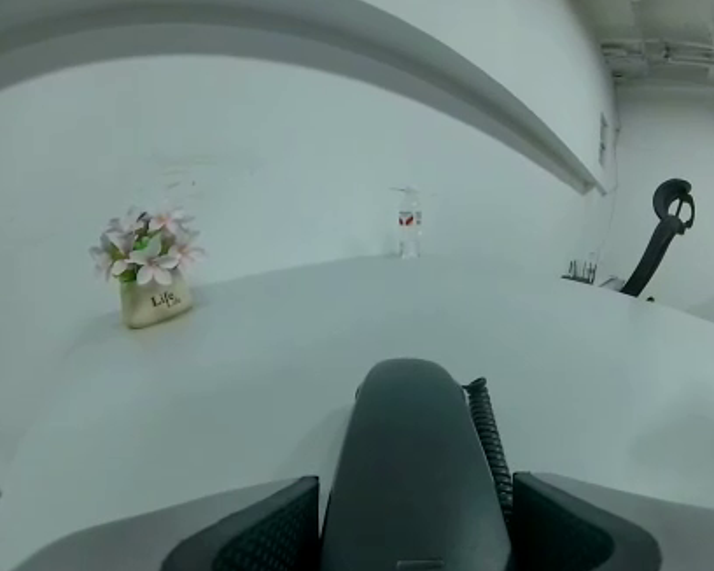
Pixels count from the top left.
<question>Now find how far pixel (604, 130) is from pixel (179, 465). Measure in cm. No need to be exact. Reply in plain English.</question>
<answer>The distance separating pixel (179, 465) and pixel (604, 130) is roughly 361 centimeters.</answer>
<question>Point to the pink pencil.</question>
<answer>I can't see the pink pencil here.</answer>
<question>At which pixel can you see a small bottle, and how far away, in cm?</question>
<answer>(406, 225), 81 centimeters</answer>
<question>How far back from the lens is pixel (349, 165)? Measure in cm. No need to be exact. Reply in plain English.</question>
<answer>In camera coordinates, pixel (349, 165) has a depth of 83 centimeters.</answer>
